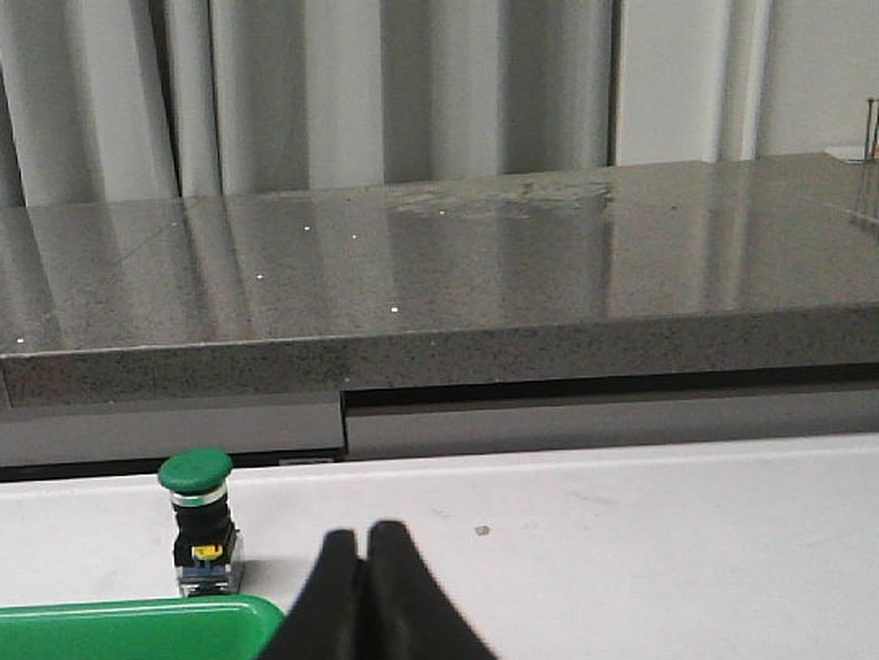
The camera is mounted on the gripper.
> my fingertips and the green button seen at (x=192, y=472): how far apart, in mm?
309
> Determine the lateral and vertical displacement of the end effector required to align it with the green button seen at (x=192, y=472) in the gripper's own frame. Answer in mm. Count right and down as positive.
[-90, 124]
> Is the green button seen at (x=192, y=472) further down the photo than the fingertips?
no
